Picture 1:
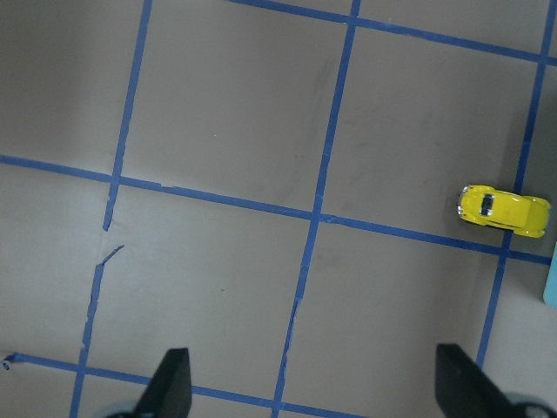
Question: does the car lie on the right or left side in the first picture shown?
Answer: right

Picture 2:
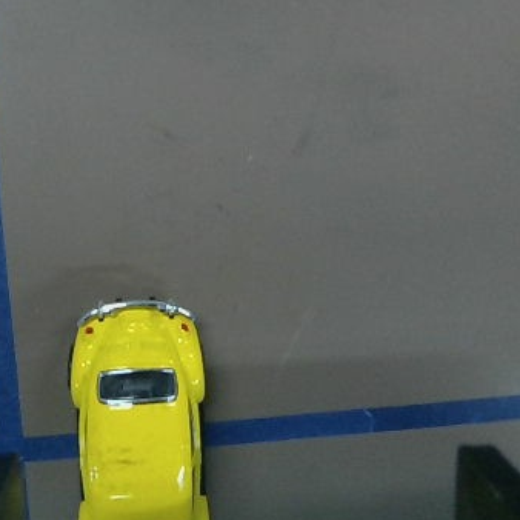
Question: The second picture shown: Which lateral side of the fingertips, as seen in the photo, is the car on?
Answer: left

